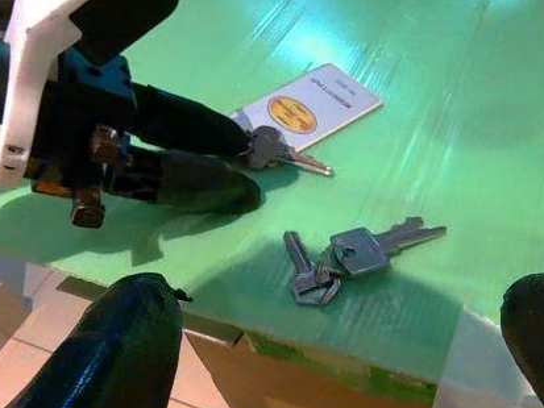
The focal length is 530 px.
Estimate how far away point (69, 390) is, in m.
0.06
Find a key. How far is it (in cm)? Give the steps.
Location: (361, 252)
Endpoints: (335, 258), (444, 226)
Apparent size = sqrt((444 - 335)**2 + (258 - 226)**2) = 114 px
Real size ~ 5.0 cm
Distance from the camera = focal length * real size / apparent size = 530 * 5.0 / 114 = 23.2 cm
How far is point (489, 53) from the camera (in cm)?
31.0
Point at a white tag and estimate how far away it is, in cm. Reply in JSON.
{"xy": [318, 104], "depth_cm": 29.7}
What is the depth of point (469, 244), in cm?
22.4
